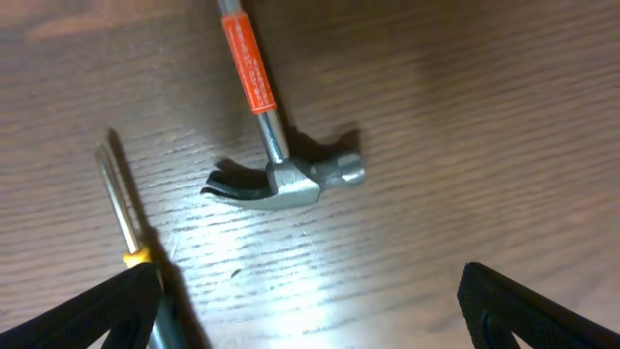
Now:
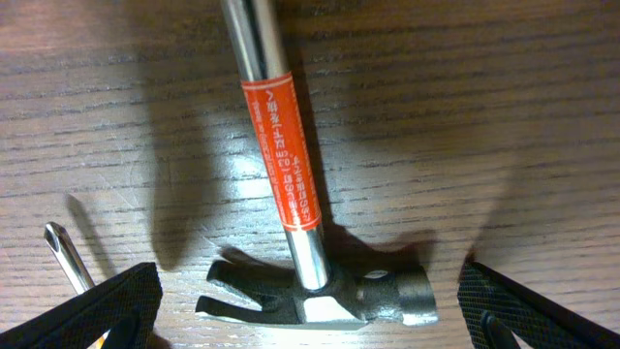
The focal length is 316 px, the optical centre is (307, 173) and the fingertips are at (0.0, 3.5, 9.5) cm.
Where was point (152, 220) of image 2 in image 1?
[167, 142]
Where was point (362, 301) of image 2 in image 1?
[315, 174]
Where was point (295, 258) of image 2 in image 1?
[265, 137]
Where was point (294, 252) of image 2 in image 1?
[262, 132]
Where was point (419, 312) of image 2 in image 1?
[353, 172]
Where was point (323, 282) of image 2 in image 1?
[286, 155]
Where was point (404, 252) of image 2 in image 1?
[341, 143]
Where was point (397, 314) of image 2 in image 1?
[339, 180]
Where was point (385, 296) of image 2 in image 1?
[329, 169]
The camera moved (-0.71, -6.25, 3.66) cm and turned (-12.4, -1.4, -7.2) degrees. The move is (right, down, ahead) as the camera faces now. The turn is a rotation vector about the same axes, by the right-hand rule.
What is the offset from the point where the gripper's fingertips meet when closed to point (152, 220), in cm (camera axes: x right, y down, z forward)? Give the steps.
In image 1: (167, 142)
Lens distortion: small
Without the rotation = (167, 142) rotated by (12.4, 1.4, 7.2) degrees = (179, 53)
Disparity in y = 53 - 220 = -167 px
Pixels from centre = 53 - 173 = -120 px
Depth = (focal length × move down - pixels from centre × move ahead) / disparity = (316 × (-6.25) - (-120) × 3.66) / (-167) = (-1975 - (-439.2)) / (-167) = -1535.8 / (-167) = 9.2 cm
Right of the camera = (x - centre x) × depth / focal length = (152 - 307) × 9.2 / 316 = -4.5 cm
Down from the camera = (y - centre y) × depth / focal length = (220 - 173) × 9.2 / 316 = 1.4 cm
From the fingertips = (right, down, depth) - fingertips = (-4.5, 1.4, 9.2) - (0.0, 3.5, 9.5) = (-4.5, -2.1, -0.3) cm
Between the fingers? no
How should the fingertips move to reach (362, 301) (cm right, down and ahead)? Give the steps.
In image 1: (315, 174)
Lens distortion: small
Without the rotation = (315, 174) rotated by (12.4, 1.4, 7.2) degrees = (327, 106)
Disparity in y = 106 - 301 = -195 px
Pixels from centre = 106 - 173 = -67 px
Depth = (focal length × move down - pixels from centre × move ahead) / disparity = (316 × (-6.25) - (-67) × 3.66) / (-195) = (-1975 - (-245.22)) / (-195) = -1729.78 / (-195) = 8.9 cm
Right of the camera = (x - centre x) × depth / focal length = (362 - 307) × 8.9 / 316 = 1.5 cm
Down from the camera = (y - centre y) × depth / focal length = (301 - 173) × 8.9 / 316 = 3.6 cm
From the fingertips = (right, down, depth) - fingertips = (1.5, 3.6, 8.9) - (0.0, 3.5, 9.5) = (1.5, 0.1, -0.6) cm
Between the fingers? yes
